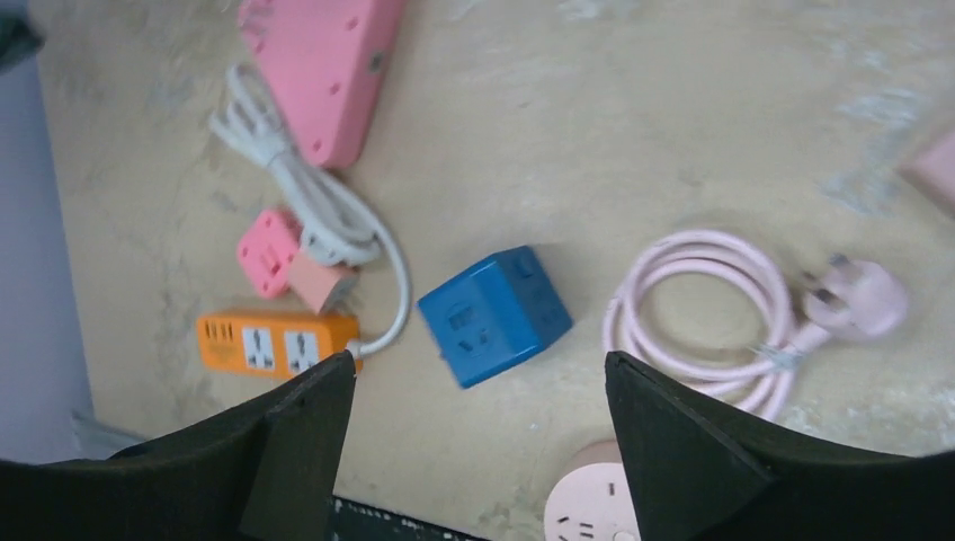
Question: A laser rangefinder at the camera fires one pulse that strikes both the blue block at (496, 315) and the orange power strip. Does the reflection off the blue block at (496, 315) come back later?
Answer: no

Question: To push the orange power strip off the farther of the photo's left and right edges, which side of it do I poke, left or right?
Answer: left

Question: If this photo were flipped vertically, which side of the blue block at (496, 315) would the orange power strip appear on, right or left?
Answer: left

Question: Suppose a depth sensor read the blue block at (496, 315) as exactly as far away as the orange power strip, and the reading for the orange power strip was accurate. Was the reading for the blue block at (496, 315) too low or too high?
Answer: too high

